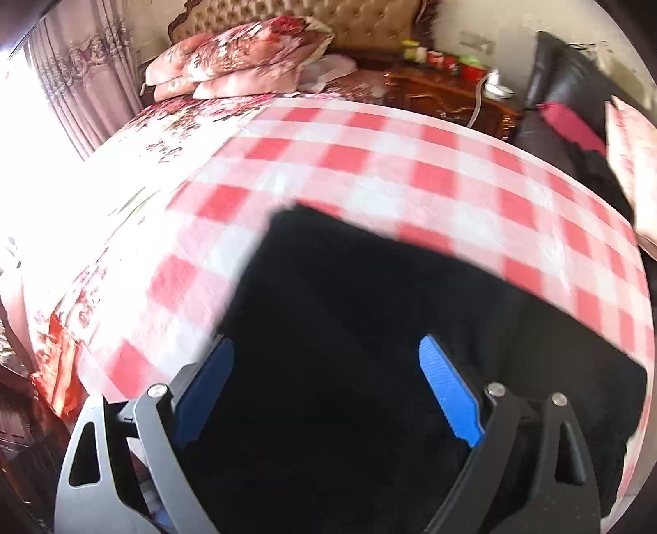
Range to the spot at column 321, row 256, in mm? 222 millimetres
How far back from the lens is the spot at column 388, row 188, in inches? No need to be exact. 11 inches
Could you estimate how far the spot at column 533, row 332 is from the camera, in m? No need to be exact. 0.16 metres
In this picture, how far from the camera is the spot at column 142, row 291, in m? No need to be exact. 0.24 metres
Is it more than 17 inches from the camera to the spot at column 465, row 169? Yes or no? No
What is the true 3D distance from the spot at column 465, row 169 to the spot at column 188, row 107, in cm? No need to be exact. 145 centimetres
